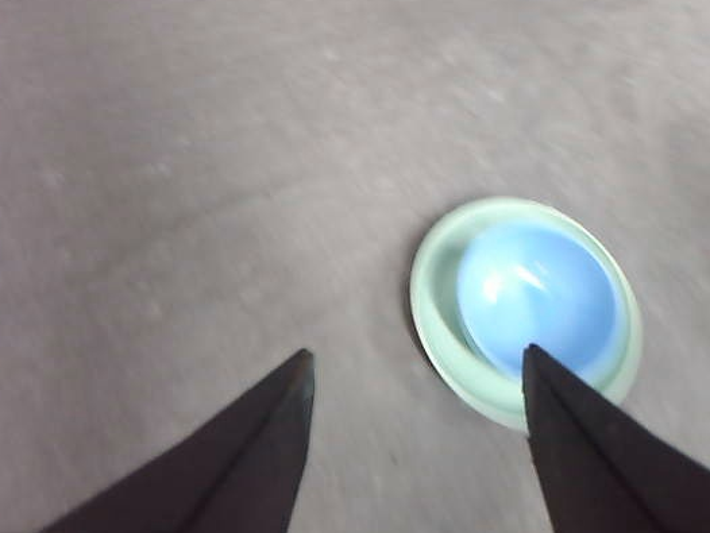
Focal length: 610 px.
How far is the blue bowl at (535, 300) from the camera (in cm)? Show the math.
Actual size ≈ 13.4 cm
Edges: (457, 294), (622, 306)
Size in pixels = √((622 - 457)² + (306 - 294)²) = 165 px
Depth = focal length × actual size / size in pixels = 610 × 13.4 / 165 = 49.5 cm
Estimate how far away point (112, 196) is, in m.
0.493
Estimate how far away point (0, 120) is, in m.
0.499
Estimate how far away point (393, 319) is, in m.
0.504
